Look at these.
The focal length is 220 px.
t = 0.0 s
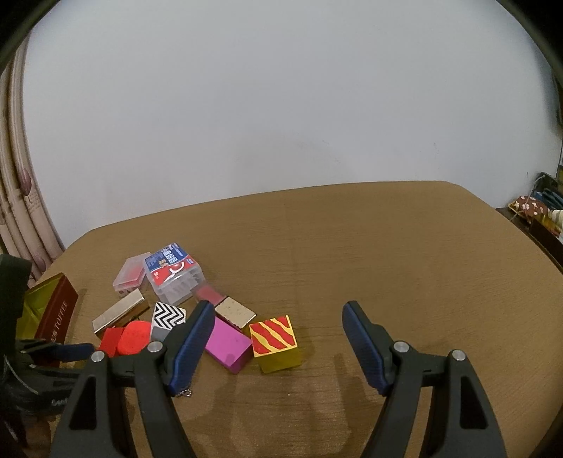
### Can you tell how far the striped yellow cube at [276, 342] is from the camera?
14.7 centimeters

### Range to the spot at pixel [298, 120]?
39.6 centimeters

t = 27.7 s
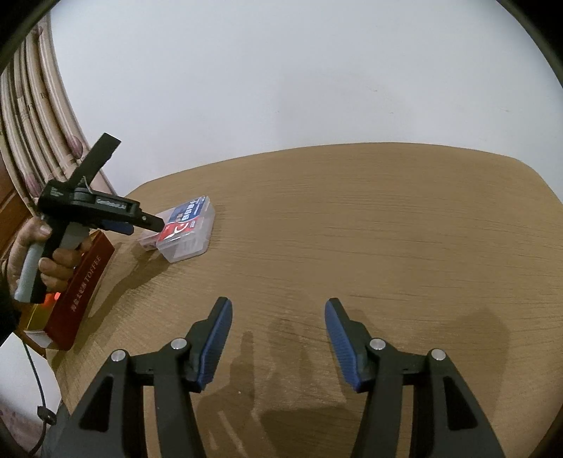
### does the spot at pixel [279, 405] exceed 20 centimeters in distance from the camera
nope

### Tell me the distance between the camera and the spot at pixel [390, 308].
14.9 centimeters

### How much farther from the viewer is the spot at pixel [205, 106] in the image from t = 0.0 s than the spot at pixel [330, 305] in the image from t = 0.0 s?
16.8 centimeters

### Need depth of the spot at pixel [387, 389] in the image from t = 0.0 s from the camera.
5.6 centimeters

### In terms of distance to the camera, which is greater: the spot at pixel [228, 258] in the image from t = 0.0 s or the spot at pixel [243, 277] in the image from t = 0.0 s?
the spot at pixel [228, 258] in the image from t = 0.0 s

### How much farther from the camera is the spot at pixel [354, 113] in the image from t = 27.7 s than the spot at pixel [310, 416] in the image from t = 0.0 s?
23.2 centimeters

